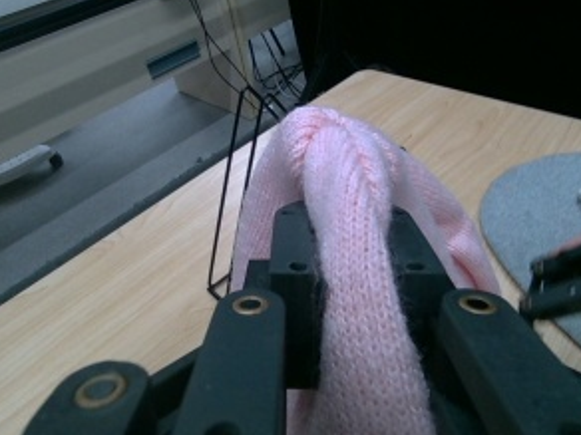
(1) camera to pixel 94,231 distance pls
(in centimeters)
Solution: Depth: 145 cm.
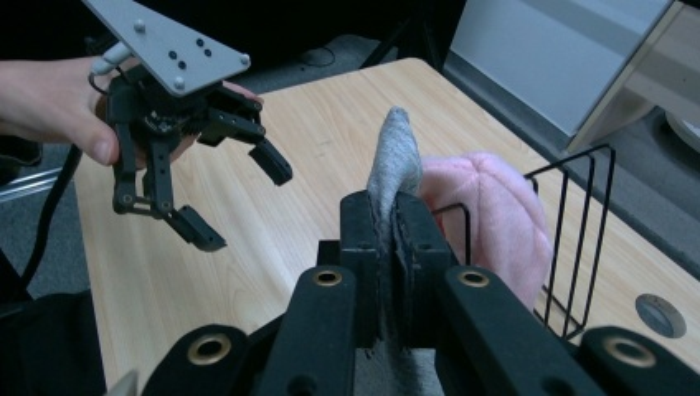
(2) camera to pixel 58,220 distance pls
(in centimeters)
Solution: Depth: 112 cm.
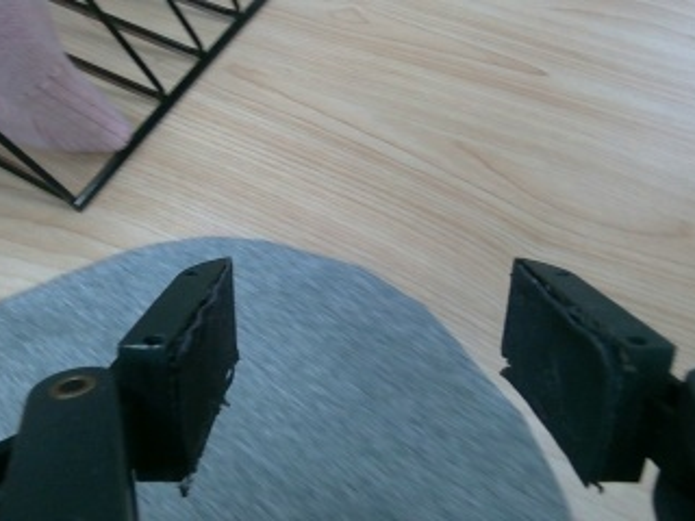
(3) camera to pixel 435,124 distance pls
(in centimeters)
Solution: Depth: 21 cm.
